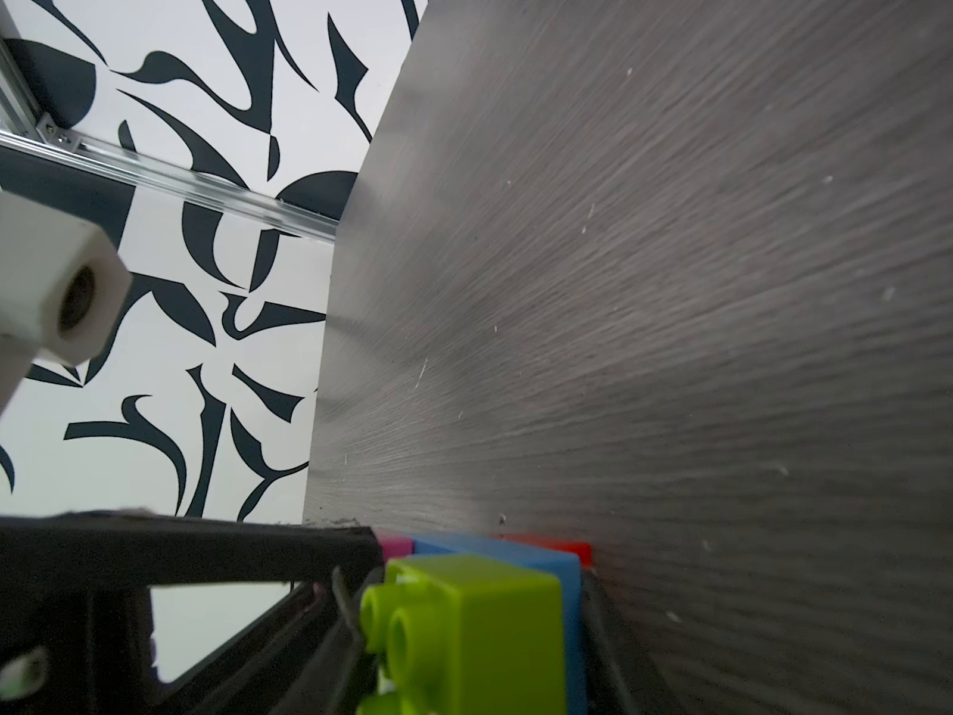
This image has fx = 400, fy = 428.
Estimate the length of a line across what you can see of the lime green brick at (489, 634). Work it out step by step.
Physical size ≈ 3.6 cm
Edge pixels: (364, 634), (561, 634)
Size in the image = 561 - 364 = 197 px
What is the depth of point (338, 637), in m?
0.076
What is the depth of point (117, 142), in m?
0.586
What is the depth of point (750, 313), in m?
0.081
